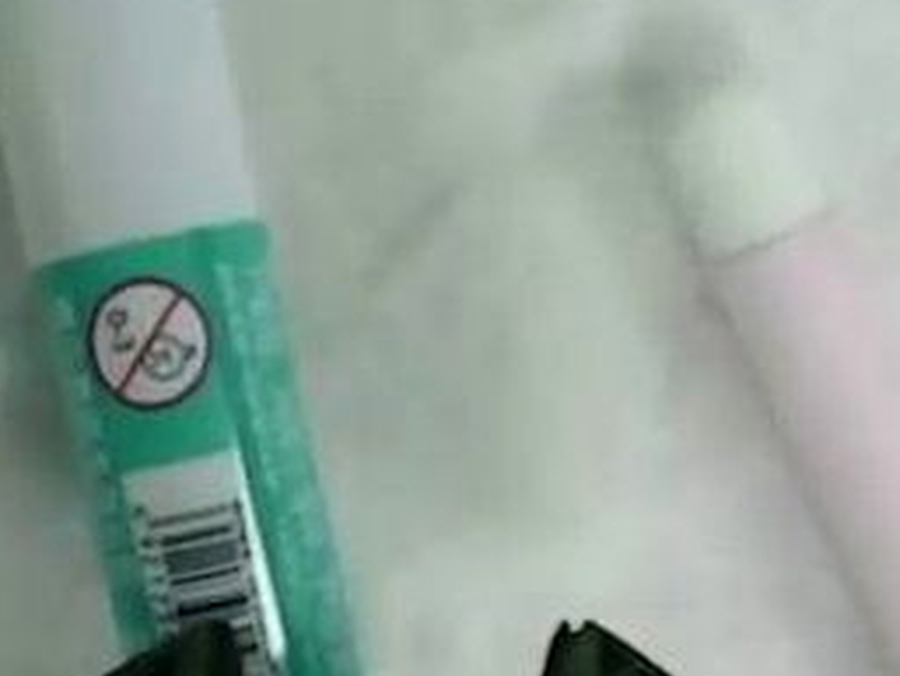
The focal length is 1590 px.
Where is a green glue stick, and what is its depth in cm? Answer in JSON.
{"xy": [103, 57], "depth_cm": 14.0}
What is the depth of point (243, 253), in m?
0.143
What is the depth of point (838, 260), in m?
0.157
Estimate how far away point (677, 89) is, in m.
0.157
